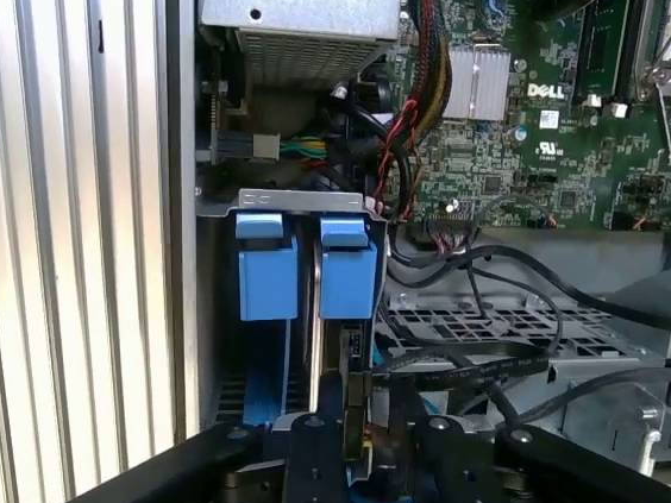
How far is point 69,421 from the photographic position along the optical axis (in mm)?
326

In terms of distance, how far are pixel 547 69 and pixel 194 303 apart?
27.6 cm

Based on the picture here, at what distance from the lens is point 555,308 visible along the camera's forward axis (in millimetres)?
339

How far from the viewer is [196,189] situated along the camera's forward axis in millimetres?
167

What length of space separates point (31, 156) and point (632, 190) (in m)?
0.404

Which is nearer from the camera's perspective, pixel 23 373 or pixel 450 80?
pixel 450 80

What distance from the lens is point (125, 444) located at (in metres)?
0.336

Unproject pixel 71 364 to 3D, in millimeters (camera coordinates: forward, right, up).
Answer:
(319, -181, -78)

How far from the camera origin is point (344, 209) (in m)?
0.169

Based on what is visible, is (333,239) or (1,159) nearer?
(333,239)

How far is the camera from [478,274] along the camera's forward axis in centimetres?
34.4

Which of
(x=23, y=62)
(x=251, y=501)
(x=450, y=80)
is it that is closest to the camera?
(x=251, y=501)

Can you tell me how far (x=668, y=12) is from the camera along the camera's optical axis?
1.018ft

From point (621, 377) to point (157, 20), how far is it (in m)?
0.331

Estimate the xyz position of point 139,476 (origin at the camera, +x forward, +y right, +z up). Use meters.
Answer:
(0.087, -0.037, -0.042)

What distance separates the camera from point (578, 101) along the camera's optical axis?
0.310 meters

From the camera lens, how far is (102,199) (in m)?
0.304

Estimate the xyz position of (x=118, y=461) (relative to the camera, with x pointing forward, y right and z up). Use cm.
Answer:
(33.8, -15.8, -15.3)

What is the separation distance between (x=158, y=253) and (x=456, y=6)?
0.814 feet

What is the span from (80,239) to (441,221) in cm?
24.0

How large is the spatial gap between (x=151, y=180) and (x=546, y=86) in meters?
0.267

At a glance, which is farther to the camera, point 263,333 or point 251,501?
point 263,333

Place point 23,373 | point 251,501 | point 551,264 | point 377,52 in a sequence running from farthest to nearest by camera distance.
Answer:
point 551,264 > point 23,373 > point 377,52 > point 251,501
